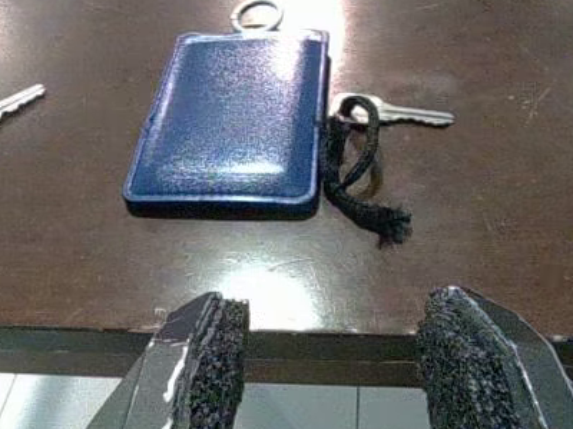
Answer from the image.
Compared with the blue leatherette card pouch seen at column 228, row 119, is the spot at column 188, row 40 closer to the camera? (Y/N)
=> N
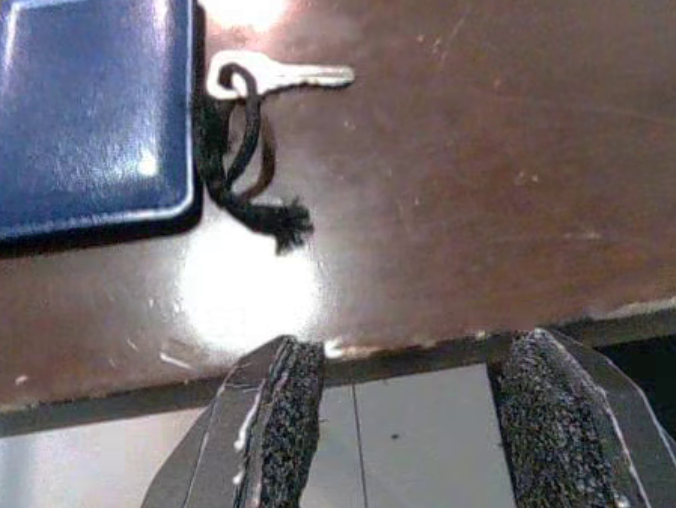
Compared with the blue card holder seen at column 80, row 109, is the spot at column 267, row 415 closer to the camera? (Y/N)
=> Y
